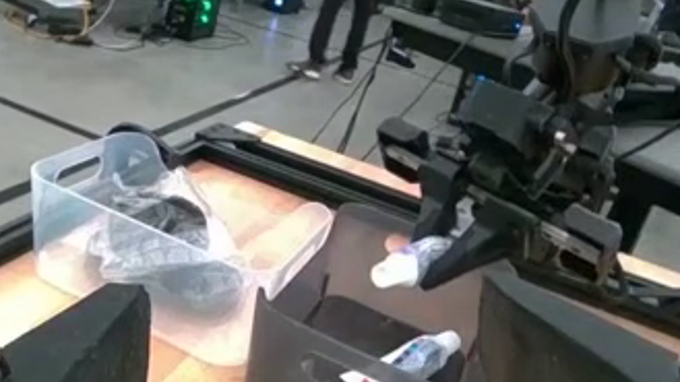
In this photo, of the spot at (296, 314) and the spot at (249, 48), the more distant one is the spot at (249, 48).
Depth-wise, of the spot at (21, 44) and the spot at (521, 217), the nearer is the spot at (521, 217).
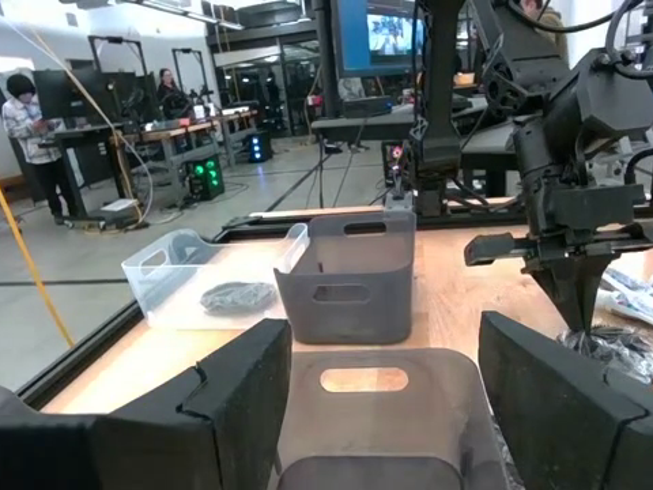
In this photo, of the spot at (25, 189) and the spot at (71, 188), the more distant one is the spot at (25, 189).
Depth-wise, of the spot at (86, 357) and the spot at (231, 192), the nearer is the spot at (86, 357).
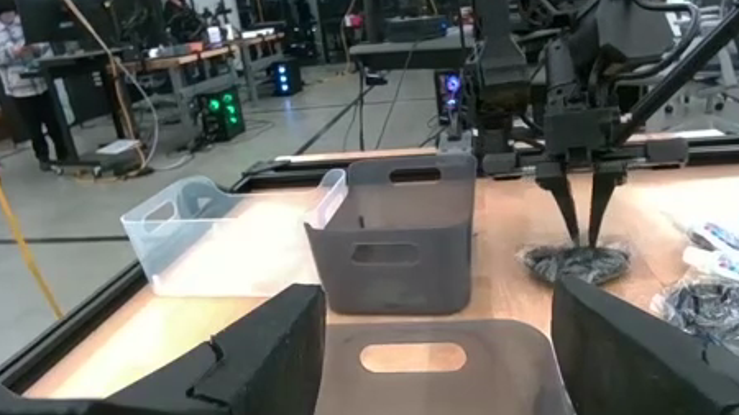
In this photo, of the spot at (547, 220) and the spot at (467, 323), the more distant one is the spot at (547, 220).
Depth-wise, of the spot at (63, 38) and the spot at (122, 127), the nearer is the spot at (63, 38).
